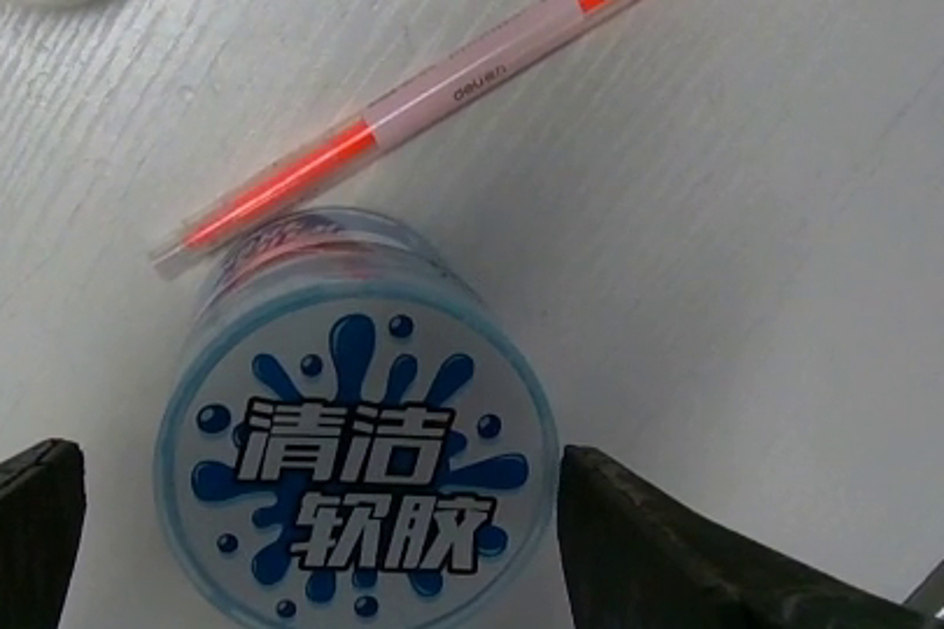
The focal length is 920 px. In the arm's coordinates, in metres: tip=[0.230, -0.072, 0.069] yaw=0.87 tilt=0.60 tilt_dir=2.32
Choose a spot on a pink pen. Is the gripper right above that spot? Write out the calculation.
Pink pen: at (565, 15)
Where the gripper would land: (315, 465)
Offset right in the picture ≈ 0.054 m
Offset up in the picture ≈ 0.074 m
Picture right, in the arm's axes = (cos(yaw), sin(yaw)) = (cos(0.87), sin(0.87)) = (0.645, 0.764)
Picture up, in the arm's axes = (-sin(yaw), cos(yaw)) = (-0.764, 0.645)
Move = offset right × picture right + offset up × picture up = 0.054 × (0.645, 0.764) + 0.074 × (-0.764, 0.645) = (-0.022, 0.089) m
Target = tip + move = (0.230, -0.072) + (-0.022, 0.089) = (0.208, 0.017) m
Length of the move = √((-0.022)² + 0.089²) = 0.092 m
Lined up (within 0.02 m)? 0.092 ≥ 0.02, so no
